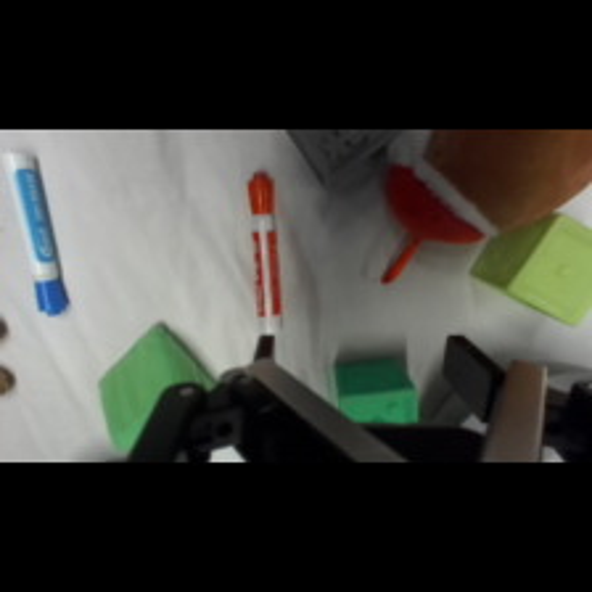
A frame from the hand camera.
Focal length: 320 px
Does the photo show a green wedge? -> Yes.
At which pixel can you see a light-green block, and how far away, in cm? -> (545, 268), 19 cm
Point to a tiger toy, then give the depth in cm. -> I don't see a tiger toy.
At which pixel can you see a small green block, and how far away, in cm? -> (373, 384), 23 cm
